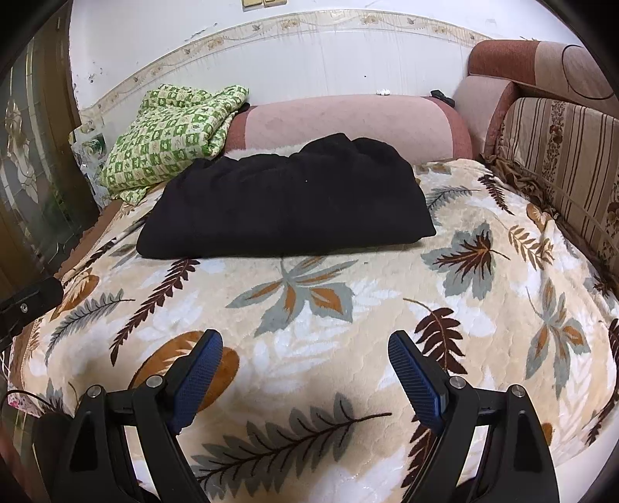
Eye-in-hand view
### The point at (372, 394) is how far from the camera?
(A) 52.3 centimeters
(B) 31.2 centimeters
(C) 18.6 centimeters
(C) 18.6 centimeters

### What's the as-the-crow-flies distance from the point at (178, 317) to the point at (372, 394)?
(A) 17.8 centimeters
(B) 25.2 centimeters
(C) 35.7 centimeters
(B) 25.2 centimeters

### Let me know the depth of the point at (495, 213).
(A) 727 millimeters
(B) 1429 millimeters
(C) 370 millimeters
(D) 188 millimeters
(C) 370 millimeters

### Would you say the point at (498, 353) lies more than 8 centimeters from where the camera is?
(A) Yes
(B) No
(A) Yes

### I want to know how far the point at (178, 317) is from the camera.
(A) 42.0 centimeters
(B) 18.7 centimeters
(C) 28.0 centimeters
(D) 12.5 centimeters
(C) 28.0 centimeters

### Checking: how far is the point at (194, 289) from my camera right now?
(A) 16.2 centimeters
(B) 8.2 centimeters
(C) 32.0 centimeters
(C) 32.0 centimeters

